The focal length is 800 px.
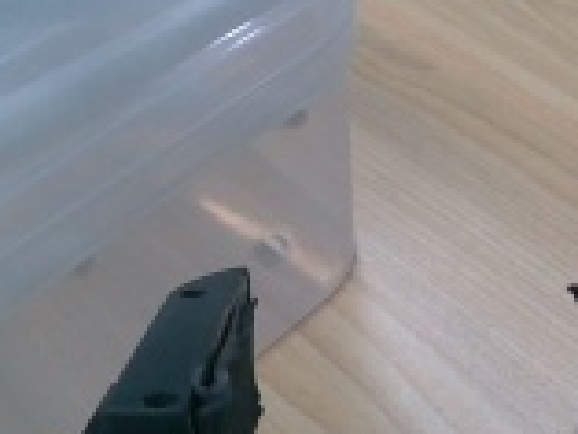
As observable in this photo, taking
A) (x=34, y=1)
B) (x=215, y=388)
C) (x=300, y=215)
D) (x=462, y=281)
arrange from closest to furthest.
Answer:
(x=215, y=388)
(x=34, y=1)
(x=300, y=215)
(x=462, y=281)

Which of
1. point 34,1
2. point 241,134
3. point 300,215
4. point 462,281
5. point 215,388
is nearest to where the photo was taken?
point 215,388

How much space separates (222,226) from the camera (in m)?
0.196

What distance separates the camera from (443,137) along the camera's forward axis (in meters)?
0.296

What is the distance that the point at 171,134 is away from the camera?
16.5 cm

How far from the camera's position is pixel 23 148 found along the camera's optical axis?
5.86 inches

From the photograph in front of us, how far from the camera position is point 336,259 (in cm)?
25.1

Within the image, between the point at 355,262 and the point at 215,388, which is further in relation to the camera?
the point at 355,262

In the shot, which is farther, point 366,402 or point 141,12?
point 366,402

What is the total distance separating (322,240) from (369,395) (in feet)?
0.157

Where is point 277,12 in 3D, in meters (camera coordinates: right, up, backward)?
(-0.002, 0.042, -0.170)

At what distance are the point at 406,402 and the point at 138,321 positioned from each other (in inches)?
3.31

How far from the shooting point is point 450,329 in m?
0.244

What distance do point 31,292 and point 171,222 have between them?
0.035 metres

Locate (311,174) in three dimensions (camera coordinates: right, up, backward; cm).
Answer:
(0.6, 1.1, -21.3)

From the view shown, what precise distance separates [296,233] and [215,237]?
34mm

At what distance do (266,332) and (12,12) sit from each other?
127 millimetres

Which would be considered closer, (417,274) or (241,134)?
(241,134)

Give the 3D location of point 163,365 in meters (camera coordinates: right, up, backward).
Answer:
(-0.012, -0.015, -0.081)

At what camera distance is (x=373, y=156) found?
0.295 m

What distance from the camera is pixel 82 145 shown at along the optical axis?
15.5cm

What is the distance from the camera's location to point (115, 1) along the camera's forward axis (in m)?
0.153
